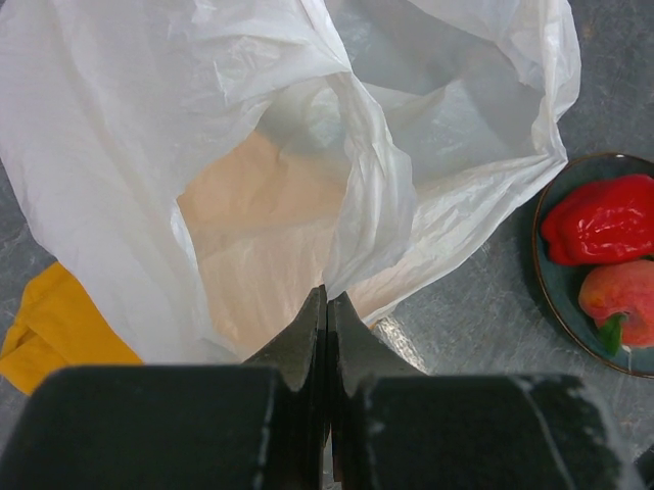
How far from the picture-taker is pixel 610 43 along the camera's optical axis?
1.518ft

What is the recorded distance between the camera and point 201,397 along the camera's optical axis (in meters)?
0.03

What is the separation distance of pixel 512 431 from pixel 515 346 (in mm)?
365

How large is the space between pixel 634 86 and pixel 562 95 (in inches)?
12.36

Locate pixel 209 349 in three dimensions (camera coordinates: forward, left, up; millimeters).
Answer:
(235, 72, -61)

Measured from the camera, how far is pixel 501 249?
37.6 centimetres

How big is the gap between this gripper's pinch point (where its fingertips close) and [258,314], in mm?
163

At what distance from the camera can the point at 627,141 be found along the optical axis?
43.1 centimetres

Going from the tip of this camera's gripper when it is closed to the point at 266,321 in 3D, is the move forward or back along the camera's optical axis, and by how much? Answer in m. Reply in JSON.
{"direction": "forward", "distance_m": 0.148}

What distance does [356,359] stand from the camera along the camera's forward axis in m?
0.08

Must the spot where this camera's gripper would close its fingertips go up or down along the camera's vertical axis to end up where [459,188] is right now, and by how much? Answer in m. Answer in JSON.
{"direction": "up", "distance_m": 0.050}

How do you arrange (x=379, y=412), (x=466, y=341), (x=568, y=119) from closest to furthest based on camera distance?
(x=379, y=412), (x=466, y=341), (x=568, y=119)

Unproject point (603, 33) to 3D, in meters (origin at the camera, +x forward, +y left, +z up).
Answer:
(0.465, -0.318, 0.251)

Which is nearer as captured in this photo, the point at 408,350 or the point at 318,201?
the point at 318,201

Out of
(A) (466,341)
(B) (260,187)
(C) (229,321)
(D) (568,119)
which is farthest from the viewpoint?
(D) (568,119)

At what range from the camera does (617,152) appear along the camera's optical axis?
401 mm

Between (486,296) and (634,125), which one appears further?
(634,125)

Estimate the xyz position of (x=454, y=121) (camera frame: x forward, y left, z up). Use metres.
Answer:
(0.334, -0.102, 0.104)

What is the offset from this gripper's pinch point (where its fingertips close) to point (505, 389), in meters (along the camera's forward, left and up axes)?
(-0.116, -0.016, 0.007)

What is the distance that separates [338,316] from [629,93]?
51.1cm

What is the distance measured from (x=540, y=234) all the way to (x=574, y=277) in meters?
0.05

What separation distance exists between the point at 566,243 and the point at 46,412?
370 mm

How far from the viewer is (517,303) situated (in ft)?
1.20

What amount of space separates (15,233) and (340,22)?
13.17 inches

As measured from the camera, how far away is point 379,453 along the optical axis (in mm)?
31

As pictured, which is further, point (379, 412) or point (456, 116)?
point (456, 116)

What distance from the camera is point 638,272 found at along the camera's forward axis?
31.3cm
